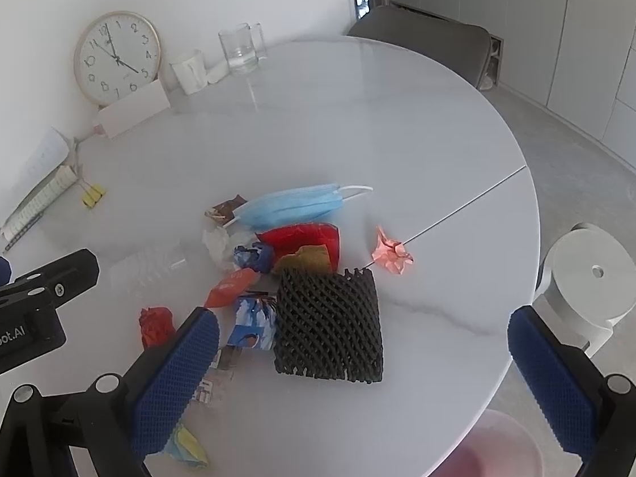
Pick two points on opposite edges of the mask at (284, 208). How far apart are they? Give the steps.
Real span: about 18.2 cm
Edge pixels: (234, 218), (359, 195)
Span in pixels = sqrt((359 - 234)^2 + (218 - 195)^2) = 127 px
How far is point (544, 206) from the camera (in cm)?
142.1
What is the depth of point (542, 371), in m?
0.082
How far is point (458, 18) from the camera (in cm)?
206.3
